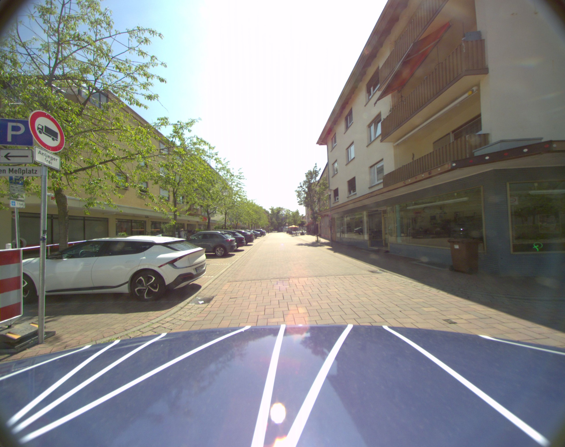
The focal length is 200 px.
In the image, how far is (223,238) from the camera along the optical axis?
12326 millimetres

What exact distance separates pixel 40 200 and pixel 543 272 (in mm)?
18747

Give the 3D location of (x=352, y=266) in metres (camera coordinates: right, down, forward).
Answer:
(3.05, 1.80, 8.80)

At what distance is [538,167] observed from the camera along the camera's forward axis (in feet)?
17.7

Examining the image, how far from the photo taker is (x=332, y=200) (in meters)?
21.4

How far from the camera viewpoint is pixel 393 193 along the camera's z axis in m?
8.62

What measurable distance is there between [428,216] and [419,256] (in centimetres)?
619

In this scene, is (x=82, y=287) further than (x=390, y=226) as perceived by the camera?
No

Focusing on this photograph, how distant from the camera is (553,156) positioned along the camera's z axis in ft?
14.4

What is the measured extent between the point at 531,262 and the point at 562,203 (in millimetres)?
8374

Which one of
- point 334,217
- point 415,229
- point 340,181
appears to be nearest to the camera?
point 415,229

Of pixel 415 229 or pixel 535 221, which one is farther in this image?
pixel 415 229

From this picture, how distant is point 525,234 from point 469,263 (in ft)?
22.2

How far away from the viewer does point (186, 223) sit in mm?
28957

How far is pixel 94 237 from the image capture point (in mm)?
14551

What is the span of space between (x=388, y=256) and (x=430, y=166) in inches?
203

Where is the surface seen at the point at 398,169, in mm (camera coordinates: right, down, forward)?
(6062, -2934, 10477)

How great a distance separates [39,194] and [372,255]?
1616cm

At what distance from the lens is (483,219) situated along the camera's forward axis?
6145mm

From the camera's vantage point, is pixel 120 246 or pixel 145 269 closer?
pixel 145 269

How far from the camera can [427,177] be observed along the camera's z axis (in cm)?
644

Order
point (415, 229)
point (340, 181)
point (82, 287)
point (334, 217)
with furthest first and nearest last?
1. point (334, 217)
2. point (340, 181)
3. point (415, 229)
4. point (82, 287)

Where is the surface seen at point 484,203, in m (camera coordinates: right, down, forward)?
(6.17, -0.67, 6.11)
